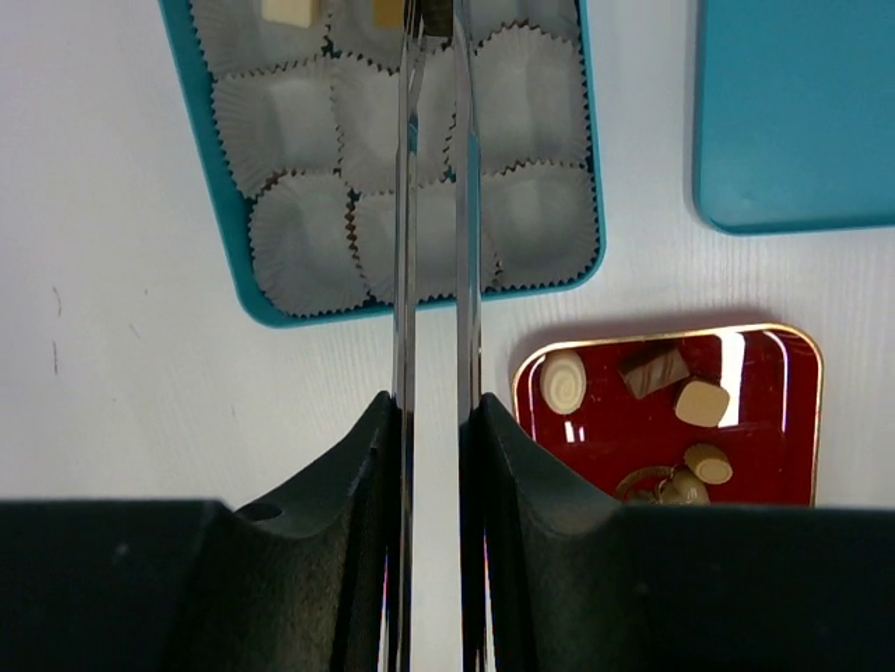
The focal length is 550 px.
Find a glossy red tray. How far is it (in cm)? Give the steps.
Pixel: (769, 367)
Edges: (515, 405), (819, 416)
Apparent size = √((819 − 515)² + (416 − 405)²) = 304 px
Real size ≈ 17.1 cm
Distance from the camera = focal length × real size / apparent size = 550 × 17.1 / 304 = 30.9 cm
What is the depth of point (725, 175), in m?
0.28
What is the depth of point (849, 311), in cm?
29.8
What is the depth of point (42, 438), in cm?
38.7
